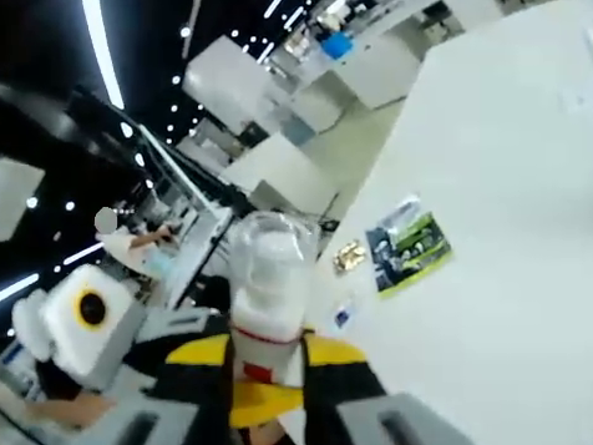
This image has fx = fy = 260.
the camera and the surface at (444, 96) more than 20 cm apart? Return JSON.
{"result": true}
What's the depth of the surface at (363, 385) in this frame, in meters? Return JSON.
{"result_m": 0.074}
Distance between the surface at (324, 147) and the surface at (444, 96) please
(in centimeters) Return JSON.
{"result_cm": 284.8}
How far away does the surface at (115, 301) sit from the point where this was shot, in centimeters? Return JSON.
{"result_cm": 13.8}
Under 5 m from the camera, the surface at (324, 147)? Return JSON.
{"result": true}
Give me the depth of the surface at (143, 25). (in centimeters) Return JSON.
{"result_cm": 205.4}
